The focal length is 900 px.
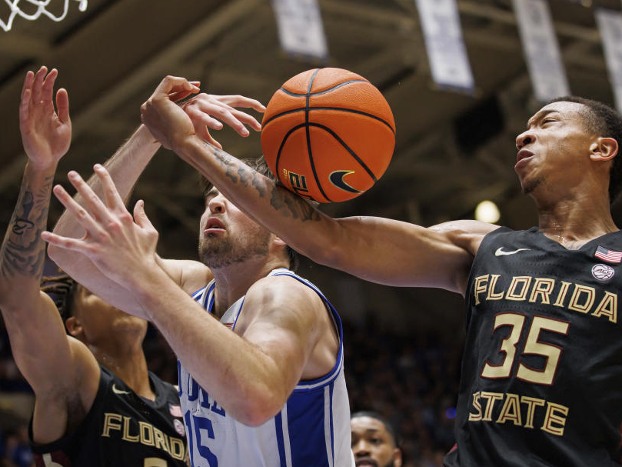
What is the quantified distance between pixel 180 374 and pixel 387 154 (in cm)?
116

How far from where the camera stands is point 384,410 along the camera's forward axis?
15864 mm

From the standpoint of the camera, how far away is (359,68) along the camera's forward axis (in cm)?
1538

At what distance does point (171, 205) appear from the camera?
17602 mm

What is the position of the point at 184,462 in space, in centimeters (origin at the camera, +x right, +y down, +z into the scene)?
(-57, 104, 409)

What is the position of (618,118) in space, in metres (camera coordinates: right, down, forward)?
(1.16, -0.44, 3.42)

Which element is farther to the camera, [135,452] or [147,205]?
[147,205]

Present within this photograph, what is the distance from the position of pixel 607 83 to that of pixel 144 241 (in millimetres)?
16234

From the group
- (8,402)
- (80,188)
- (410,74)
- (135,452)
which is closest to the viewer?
(80,188)

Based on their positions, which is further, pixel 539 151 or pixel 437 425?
pixel 437 425

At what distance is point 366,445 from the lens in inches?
217

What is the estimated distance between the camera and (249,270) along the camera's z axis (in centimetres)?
356

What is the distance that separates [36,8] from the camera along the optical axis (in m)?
10.5

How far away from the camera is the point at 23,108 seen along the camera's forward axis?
3.37m

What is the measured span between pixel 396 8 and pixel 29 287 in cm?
1119

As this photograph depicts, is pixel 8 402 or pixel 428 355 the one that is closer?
pixel 8 402

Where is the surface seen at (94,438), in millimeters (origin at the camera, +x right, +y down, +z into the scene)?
(-909, 864, 3810)

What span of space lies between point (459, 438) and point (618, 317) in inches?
25.1

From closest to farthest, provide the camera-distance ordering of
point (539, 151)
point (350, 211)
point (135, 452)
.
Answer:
1. point (539, 151)
2. point (135, 452)
3. point (350, 211)

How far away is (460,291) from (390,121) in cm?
70

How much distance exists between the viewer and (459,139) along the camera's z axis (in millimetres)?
17124

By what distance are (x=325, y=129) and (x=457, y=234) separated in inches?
27.3

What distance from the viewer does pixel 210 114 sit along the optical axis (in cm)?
325
